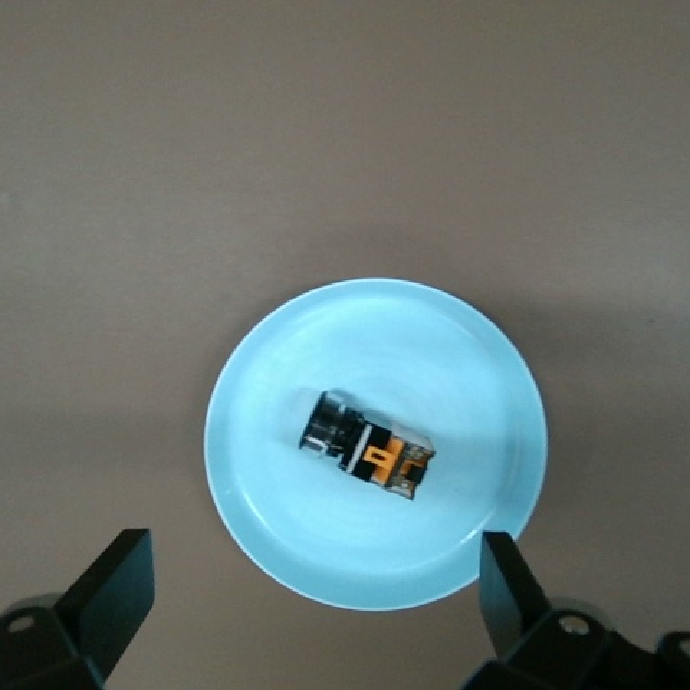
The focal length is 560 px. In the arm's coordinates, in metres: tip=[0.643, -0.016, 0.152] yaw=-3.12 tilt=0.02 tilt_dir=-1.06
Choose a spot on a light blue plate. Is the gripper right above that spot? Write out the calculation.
Light blue plate: pixel (414, 355)
Going straight down, the gripper lands at: (333, 452)
Gap right in the picture ≈ 0.045 m
Gap up in the picture ≈ 0.049 m
Picture right, in the arm's axes = (cos(yaw), sin(yaw)) = (cos(-3.12), sin(-3.12)) = (-1.000, -0.022)
Picture up, in the arm's axes = (-sin(yaw), cos(yaw)) = (0.022, -1.000)
Move = gap right × picture right + gap up × picture up = 0.045 × (-1.000, -0.022) + 0.049 × (0.022, -1.000) = (-0.044, -0.050) m
Target = tip + move = (0.643, -0.016) + (-0.044, -0.050) = (0.599, -0.066) m
Distance to move = √((-0.044)² + (-0.050)²) = 0.067 m
Lined up (within 0.02 m)? 0.067 ≥ 0.02, so no
